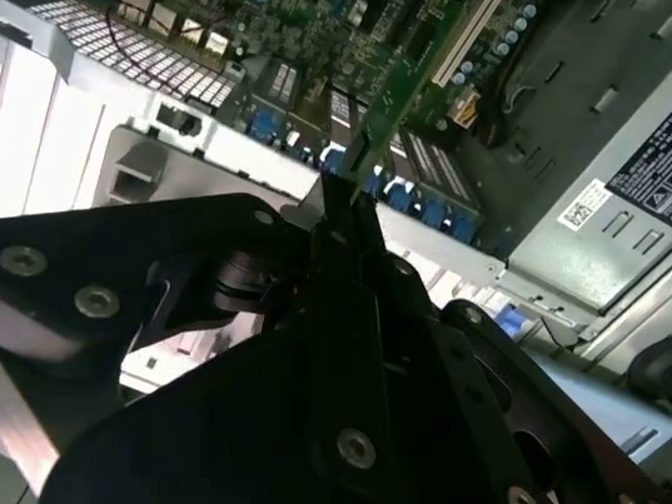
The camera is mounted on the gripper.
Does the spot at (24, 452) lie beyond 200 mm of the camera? no
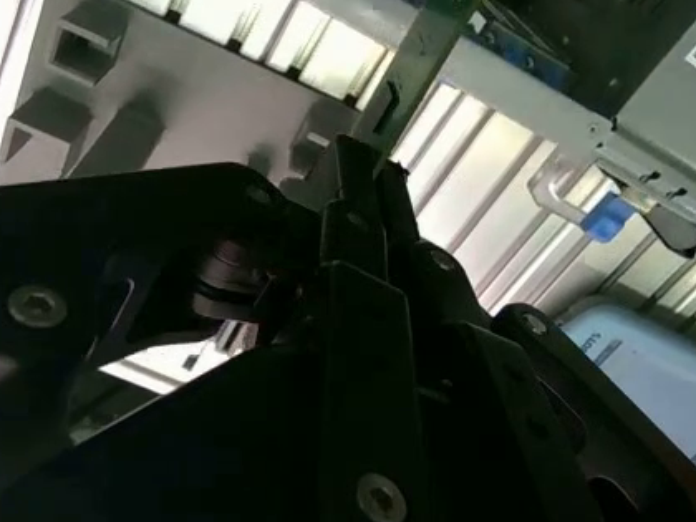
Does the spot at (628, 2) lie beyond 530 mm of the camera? no
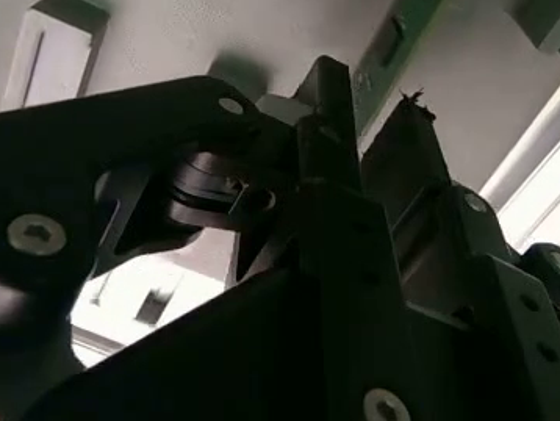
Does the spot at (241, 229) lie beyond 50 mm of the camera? yes
